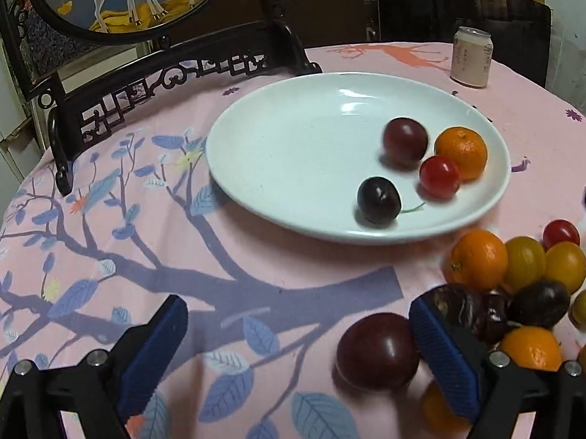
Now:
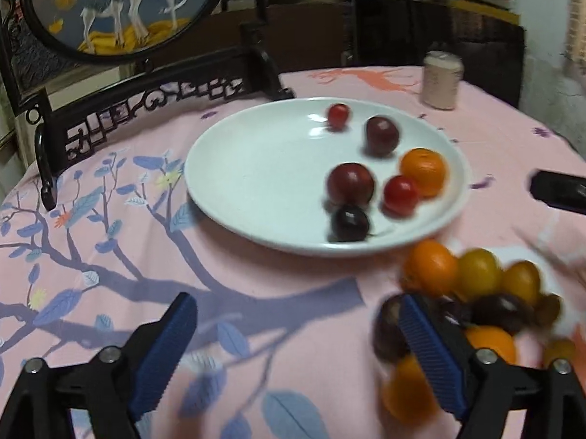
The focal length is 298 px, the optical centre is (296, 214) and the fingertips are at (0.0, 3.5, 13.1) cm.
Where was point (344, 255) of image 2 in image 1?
[381, 243]
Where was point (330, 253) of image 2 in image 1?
[366, 241]
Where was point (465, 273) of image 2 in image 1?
[513, 264]
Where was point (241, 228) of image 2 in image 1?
[268, 212]
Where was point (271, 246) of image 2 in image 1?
[301, 231]
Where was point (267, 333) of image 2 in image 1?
[297, 328]
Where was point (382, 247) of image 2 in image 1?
[422, 234]
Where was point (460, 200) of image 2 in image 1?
[503, 185]
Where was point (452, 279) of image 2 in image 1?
[503, 270]
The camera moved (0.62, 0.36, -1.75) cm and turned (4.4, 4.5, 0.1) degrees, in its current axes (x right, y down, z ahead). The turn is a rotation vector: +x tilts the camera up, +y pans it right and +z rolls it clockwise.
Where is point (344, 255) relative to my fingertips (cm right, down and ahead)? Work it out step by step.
Match in image 1: (381, 243)
Lens distortion: too large to triangulate
Depth by eye ≈ 18.1 cm
Right of the camera = (x - centre x) * depth / focal length = (344 - 296) * 18.1 / 298 = 2.9 cm
Down from the camera = (y - centre y) * depth / focal length = (255 - 214) * 18.1 / 298 = 2.5 cm
Offset = (right, down, depth) - fingertips = (2.9, 2.5, 18.1) - (0.0, 3.5, 13.1) = (2.9, -1.0, 5.0) cm
Is that point where the fingertips would close? no
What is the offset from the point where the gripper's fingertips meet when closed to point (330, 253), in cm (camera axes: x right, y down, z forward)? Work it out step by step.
Match in image 1: (366, 241)
Lens distortion: too large to triangulate
Depth by eye ≈ 17.5 cm
Right of the camera = (x - centre x) * depth / focal length = (330 - 296) * 17.5 / 298 = 2.0 cm
Down from the camera = (y - centre y) * depth / focal length = (253 - 214) * 17.5 / 298 = 2.3 cm
Offset = (right, down, depth) - fingertips = (2.0, 2.3, 17.5) - (0.0, 3.5, 13.1) = (2.0, -1.2, 4.4) cm
Is that point where the fingertips would close? no
